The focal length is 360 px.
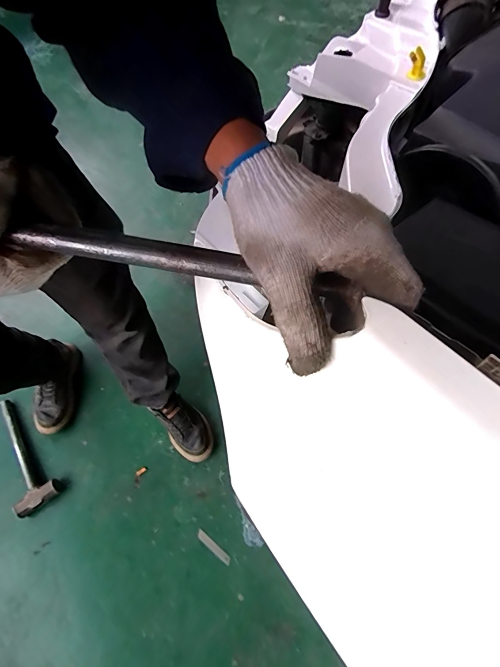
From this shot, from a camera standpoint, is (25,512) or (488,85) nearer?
(488,85)

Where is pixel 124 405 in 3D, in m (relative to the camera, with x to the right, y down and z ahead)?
(-0.369, 0.212, 1.049)

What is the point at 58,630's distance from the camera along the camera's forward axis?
2.662 ft

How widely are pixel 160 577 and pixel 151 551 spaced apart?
0.06 meters

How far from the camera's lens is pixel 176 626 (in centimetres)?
81.3

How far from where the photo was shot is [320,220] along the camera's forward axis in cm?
19.4

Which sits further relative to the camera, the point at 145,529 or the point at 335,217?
the point at 145,529

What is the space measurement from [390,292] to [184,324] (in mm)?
1004

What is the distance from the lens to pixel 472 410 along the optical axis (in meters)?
0.16

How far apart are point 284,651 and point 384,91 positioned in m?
1.05

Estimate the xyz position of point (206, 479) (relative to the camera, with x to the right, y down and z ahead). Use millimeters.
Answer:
(-117, 390, 953)

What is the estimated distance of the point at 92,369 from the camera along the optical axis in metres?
1.08

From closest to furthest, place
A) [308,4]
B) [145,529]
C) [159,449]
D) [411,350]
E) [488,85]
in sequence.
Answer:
[411,350] → [488,85] → [145,529] → [159,449] → [308,4]

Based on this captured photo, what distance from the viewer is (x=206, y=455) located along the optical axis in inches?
37.19

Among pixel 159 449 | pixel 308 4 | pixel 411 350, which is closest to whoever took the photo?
pixel 411 350

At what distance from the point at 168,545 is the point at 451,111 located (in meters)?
1.01

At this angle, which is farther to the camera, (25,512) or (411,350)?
(25,512)

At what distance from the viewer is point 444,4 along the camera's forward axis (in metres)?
0.50

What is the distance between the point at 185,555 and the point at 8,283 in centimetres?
86.2

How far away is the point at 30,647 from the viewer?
79.5 centimetres

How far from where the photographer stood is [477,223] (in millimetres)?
339

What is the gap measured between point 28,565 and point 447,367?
43.00 inches

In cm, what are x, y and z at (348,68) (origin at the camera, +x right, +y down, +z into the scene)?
(14.0, -37.7, 50.5)
